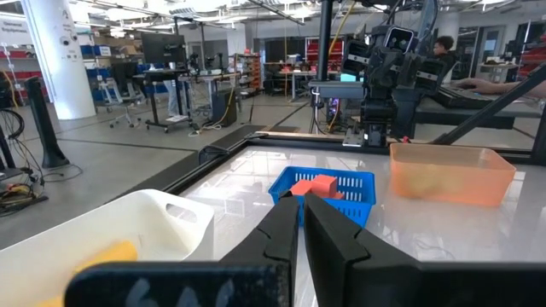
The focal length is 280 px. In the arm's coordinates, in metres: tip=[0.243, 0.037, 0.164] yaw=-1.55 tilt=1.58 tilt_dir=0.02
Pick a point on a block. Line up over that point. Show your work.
Block: pixel (325, 182)
Where the gripper would land: below the image
Gap right in the image ≈ 0.062 m
Gap up in the image ≈ 0.292 m
Image right, in the arm's axes = (cos(yaw), sin(yaw)) = (cos(-1.55), sin(-1.55)) = (0.021, -1.000)
Image up, in the arm's axes = (-sin(yaw), cos(yaw)) = (1.000, 0.021)
Move = gap right × image right + gap up × image up = 0.062 × (0.021, -1.000) + 0.292 × (1.000, 0.021) = (0.293, -0.056) m
Target = tip + move = (0.243, 0.037) + (0.293, -0.056) = (0.536, -0.019) m
Distance to move = √(0.293² + (-0.056)²) = 0.298 m
Already lined up (within 0.02 m)? 0.298 ≥ 0.02, so no
